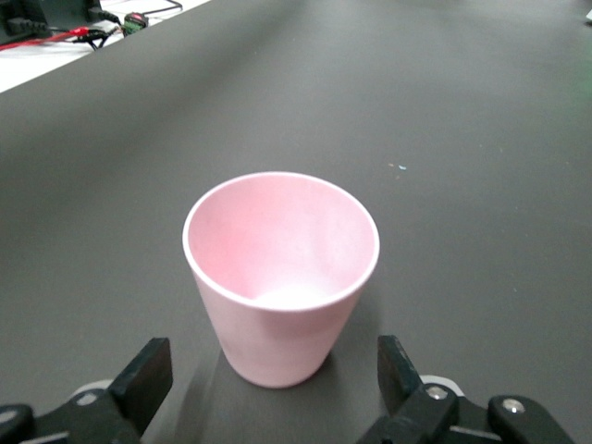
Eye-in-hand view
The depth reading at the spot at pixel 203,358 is 7.1 inches.
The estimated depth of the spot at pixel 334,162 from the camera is 13.0 inches.
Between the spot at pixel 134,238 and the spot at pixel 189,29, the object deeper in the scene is the spot at pixel 189,29.
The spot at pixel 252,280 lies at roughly 7.8 inches from the camera.
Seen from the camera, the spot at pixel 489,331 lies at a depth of 8.1 inches.
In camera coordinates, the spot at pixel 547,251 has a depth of 10.2 inches.
